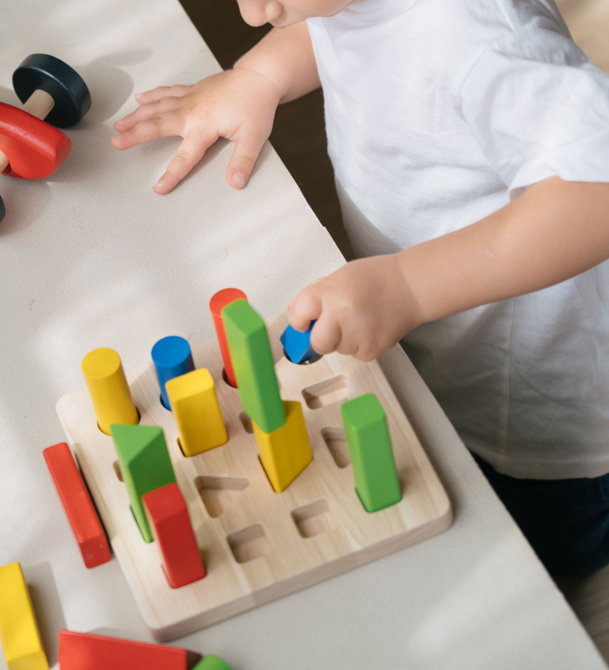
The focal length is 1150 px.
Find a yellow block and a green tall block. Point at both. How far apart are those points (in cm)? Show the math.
Yellow block: pixel (285, 448), depth ≈ 63.3 cm
Green tall block: pixel (254, 366), depth ≈ 60.0 cm
Difference across the image ≈ 4.8 cm
Depth difference = 63.3 - 60.0 = 3.3 cm
Distance = √(difference across the image² + depth difference²) = √(4.8² + 3.3²) = 5.8 cm
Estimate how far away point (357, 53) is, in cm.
81.9
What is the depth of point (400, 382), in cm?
70.4
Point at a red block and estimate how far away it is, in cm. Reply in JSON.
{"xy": [77, 505], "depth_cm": 64.7}
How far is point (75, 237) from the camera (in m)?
0.807
